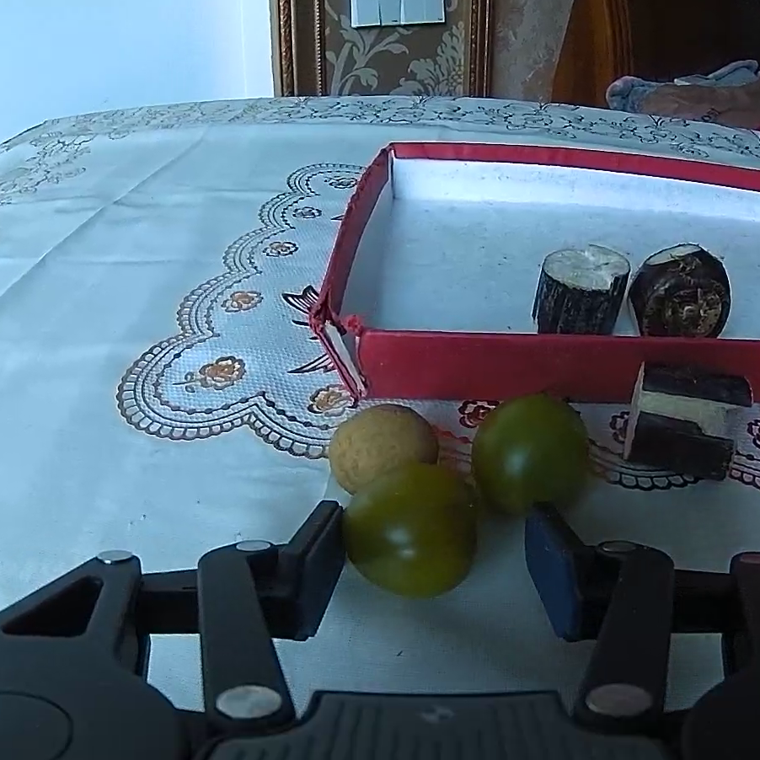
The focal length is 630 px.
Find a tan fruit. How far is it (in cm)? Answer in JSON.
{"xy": [382, 447], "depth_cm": 17.0}
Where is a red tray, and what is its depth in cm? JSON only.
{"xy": [611, 368], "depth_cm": 20.1}
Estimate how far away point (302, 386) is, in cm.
22.4
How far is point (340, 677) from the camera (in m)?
0.134
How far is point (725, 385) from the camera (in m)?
0.176
